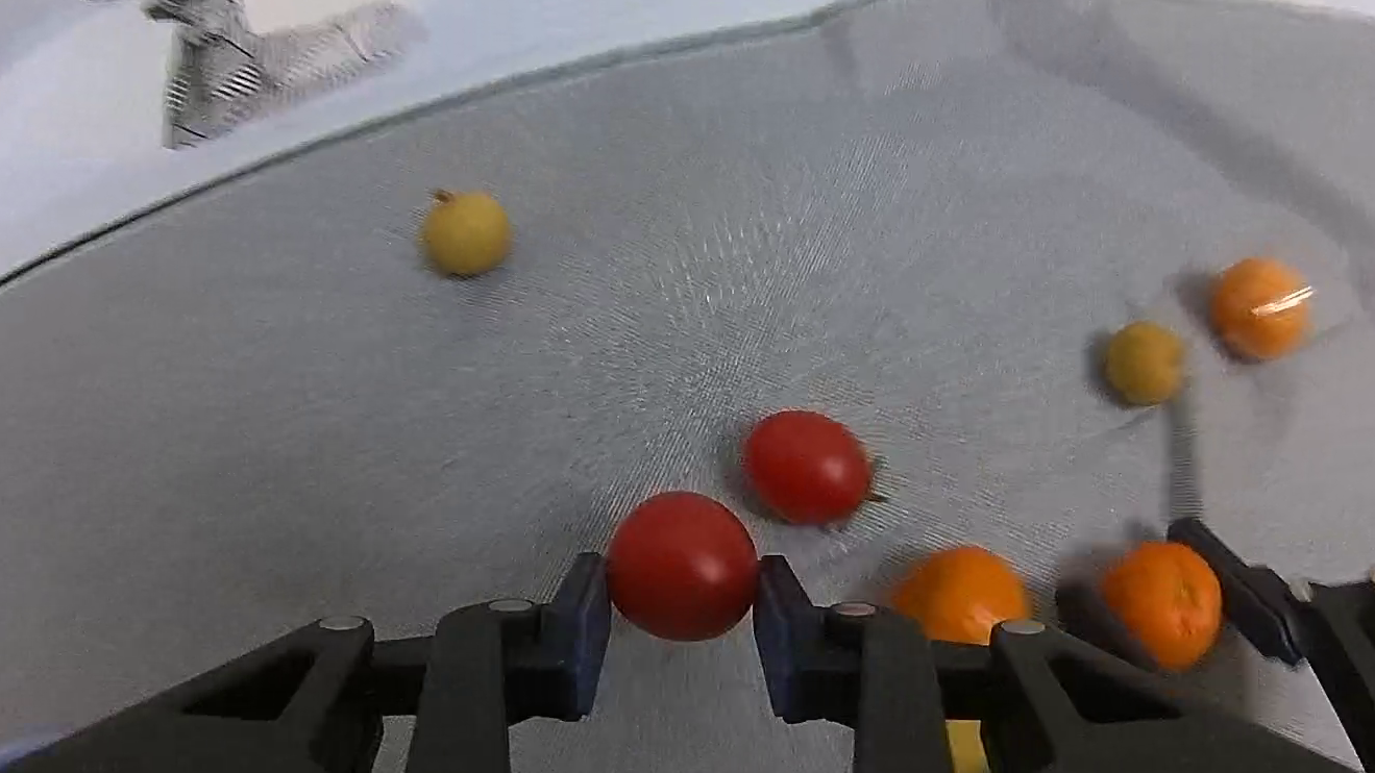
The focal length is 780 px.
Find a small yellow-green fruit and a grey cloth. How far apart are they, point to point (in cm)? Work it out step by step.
Small yellow-green fruit: pixel (467, 227), depth ≈ 22.0 cm
Grey cloth: pixel (229, 425), depth ≈ 20.9 cm
Difference across the image ≈ 9.6 cm
Depth difference = 22.0 - 20.9 = 1.1 cm
Total distance = sqrt(difference across the image^2 + depth difference^2) = sqrt(9.6^2 + 1.1^2) = 9.7 cm
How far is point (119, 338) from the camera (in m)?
0.220
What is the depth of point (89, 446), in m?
0.203
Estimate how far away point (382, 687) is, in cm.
9.0
